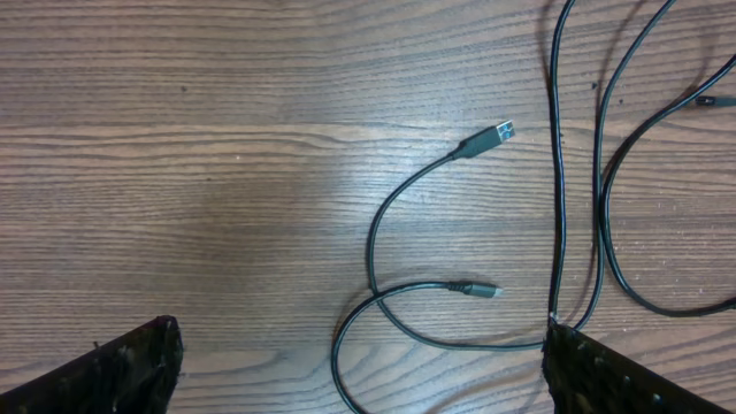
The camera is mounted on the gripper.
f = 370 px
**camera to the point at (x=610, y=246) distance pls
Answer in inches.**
Looks like 11.1 inches.

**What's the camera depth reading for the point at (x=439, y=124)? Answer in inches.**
It's 10.7 inches away.

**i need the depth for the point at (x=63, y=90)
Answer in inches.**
The depth is 10.0 inches.

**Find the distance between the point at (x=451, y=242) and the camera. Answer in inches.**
I'd say 10.9 inches.

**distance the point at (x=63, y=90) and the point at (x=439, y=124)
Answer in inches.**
About 10.4 inches.

